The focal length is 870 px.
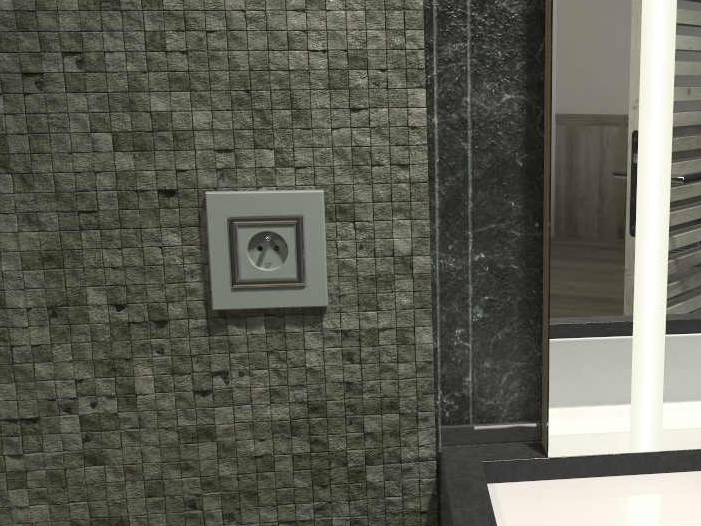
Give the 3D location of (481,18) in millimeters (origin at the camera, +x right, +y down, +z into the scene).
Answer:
(140, -263, 922)

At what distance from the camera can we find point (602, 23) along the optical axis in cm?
87

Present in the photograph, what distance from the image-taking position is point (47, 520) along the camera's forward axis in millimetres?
1056

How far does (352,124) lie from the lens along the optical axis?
3.11 ft

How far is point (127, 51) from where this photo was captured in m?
0.95

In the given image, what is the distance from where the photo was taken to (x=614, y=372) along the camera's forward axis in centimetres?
95

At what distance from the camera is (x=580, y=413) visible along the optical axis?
37.9 inches

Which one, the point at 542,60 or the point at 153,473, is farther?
the point at 153,473

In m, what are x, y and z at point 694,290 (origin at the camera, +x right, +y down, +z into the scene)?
(0.38, 0.03, 0.93)

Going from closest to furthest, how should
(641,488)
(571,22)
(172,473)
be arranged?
(571,22), (641,488), (172,473)

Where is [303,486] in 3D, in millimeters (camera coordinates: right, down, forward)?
(-51, 256, 1036)

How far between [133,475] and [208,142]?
384 millimetres

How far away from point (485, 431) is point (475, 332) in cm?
12

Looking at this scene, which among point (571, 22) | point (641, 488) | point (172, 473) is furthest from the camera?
point (172, 473)

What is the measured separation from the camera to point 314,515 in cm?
105

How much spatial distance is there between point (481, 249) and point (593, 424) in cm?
24

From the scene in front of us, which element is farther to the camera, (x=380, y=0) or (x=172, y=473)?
(x=172, y=473)

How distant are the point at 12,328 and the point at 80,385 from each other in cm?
9

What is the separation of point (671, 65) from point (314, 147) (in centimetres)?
39

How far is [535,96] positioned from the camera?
0.94 metres

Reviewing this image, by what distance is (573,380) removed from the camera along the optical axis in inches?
37.6

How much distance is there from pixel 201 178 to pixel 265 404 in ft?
0.86

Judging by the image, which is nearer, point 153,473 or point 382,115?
point 382,115
